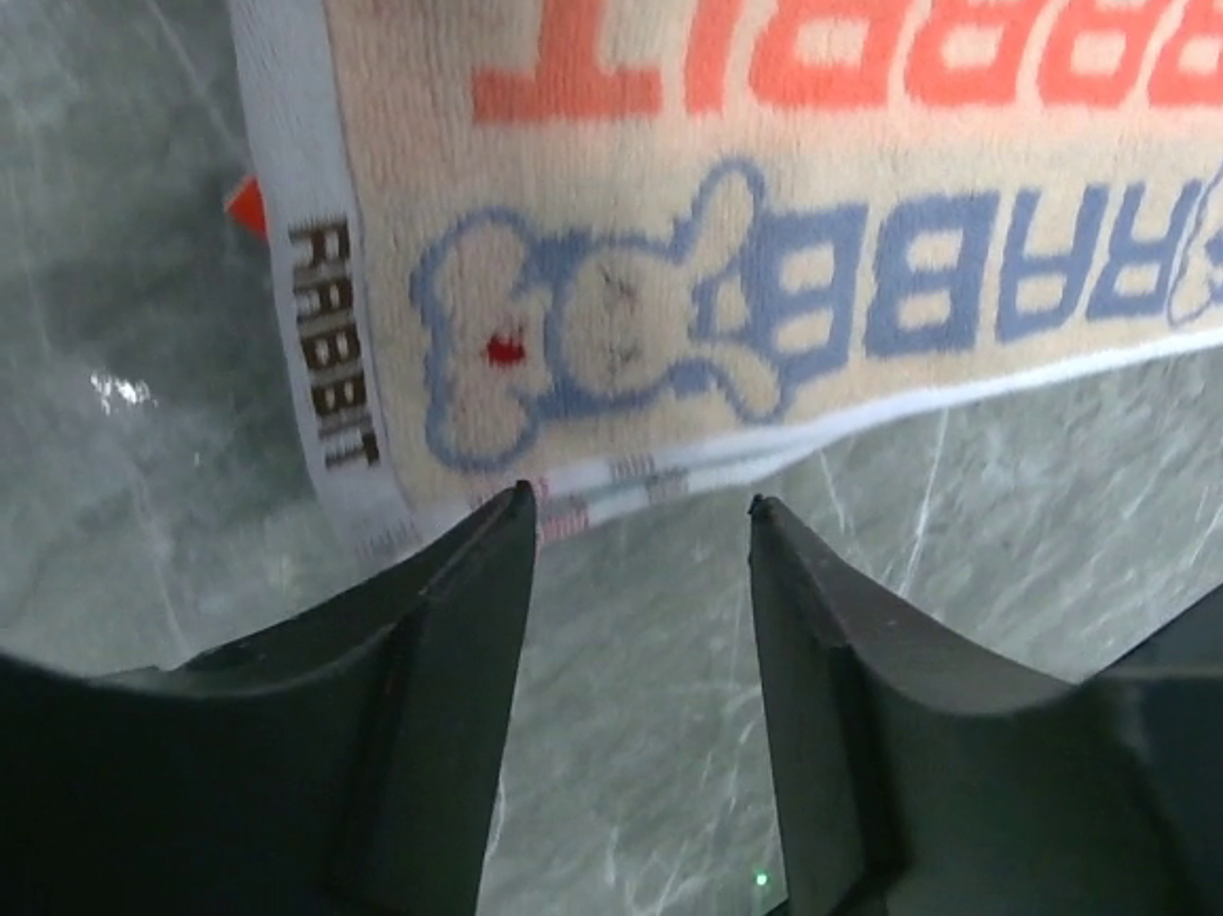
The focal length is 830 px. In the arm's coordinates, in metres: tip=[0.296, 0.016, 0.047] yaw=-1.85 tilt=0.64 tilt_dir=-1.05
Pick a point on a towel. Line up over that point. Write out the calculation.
Towel: at (661, 195)
Where the gripper would land: (578, 441)
Offset right in the image ~ 0.018 m
Offset up in the image ~ 0.050 m
Image right, in the arm's axes = (cos(yaw), sin(yaw)) = (cos(-1.85), sin(-1.85)) = (-0.276, -0.961)
Image up, in the arm's axes = (-sin(yaw), cos(yaw)) = (0.961, -0.276)
Move = offset right * image right + offset up * image up = 0.018 * (-0.276, -0.961) + 0.050 * (0.961, -0.276) = (0.043, -0.031) m
Goal = tip + move = (0.296, 0.016) + (0.043, -0.031) = (0.339, -0.015) m
Length of the move = sqrt(0.043**2 + (-0.031)**2) = 0.053 m
Lined up to begin with (within 0.02 m)? 0.053 >= 0.02, so no
